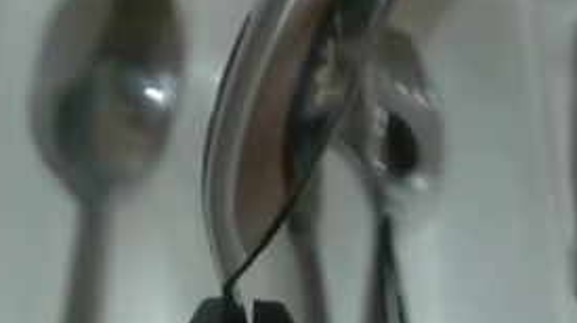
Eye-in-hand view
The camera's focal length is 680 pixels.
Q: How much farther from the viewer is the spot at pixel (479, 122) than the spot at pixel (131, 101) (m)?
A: 0.05 meters.
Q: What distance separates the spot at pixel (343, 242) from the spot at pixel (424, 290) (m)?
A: 0.04 meters.
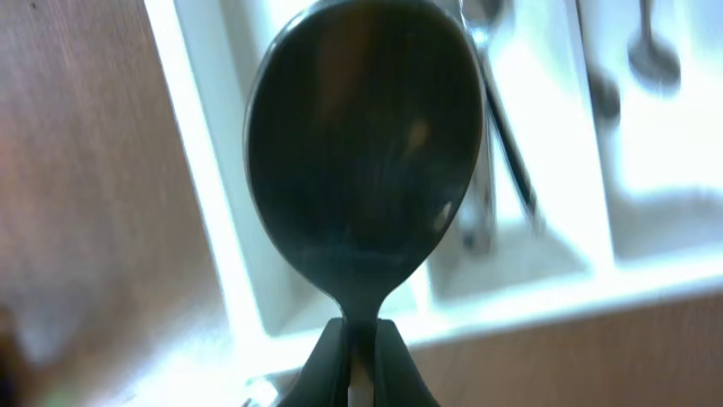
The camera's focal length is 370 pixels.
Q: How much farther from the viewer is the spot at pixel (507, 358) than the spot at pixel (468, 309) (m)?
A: 0.05 meters.
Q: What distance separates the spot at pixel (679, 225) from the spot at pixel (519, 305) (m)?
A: 0.13 meters.
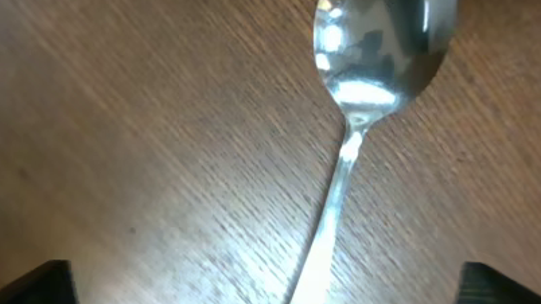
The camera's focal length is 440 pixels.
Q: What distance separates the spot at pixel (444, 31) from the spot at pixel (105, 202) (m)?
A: 0.14 meters.
